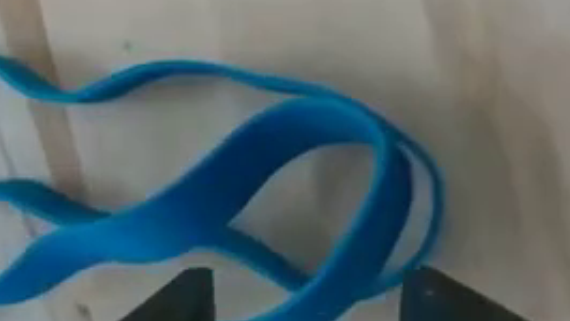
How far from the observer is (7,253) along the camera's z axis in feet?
0.579

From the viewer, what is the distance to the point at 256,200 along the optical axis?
6.21 inches

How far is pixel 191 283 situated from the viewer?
0.319ft

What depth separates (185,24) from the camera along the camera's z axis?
0.161 m

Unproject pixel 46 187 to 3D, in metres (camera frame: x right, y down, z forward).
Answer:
(-0.060, 0.007, 0.171)

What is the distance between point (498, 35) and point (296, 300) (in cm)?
6.7

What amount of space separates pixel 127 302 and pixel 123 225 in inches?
1.21

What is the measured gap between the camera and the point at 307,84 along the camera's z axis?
0.152m

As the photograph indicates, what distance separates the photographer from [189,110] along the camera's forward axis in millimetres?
161

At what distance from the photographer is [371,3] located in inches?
5.90

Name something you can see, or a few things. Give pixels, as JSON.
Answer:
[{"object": "blue rubber band", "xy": [142, 219]}]

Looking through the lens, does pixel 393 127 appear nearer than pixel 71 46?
Yes

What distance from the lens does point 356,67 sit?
151 mm

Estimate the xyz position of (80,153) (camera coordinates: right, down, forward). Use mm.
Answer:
(-51, -2, 169)

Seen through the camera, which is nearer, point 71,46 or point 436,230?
point 436,230

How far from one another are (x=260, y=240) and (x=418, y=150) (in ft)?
0.133

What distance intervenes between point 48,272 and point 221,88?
6.1cm
